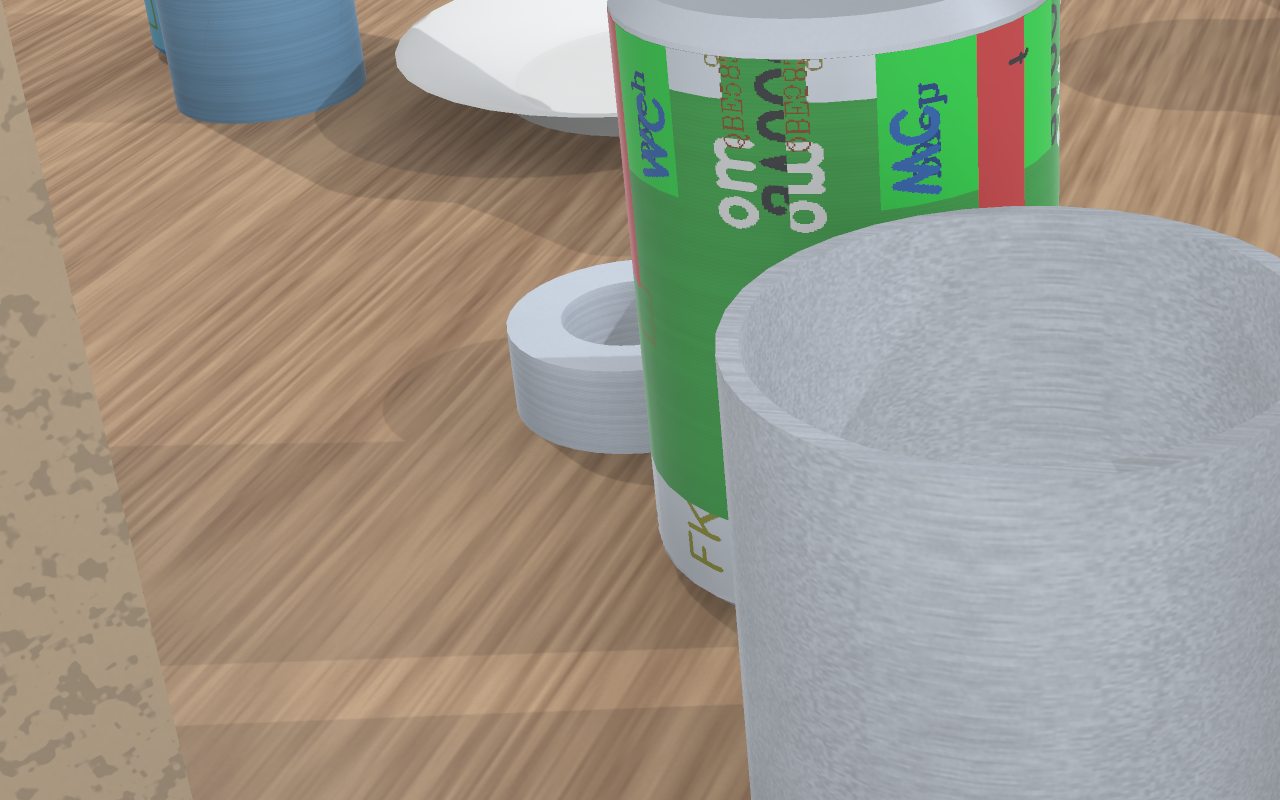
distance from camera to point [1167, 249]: 29 centimetres
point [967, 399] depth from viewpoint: 31 centimetres
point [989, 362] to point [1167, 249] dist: 3 centimetres
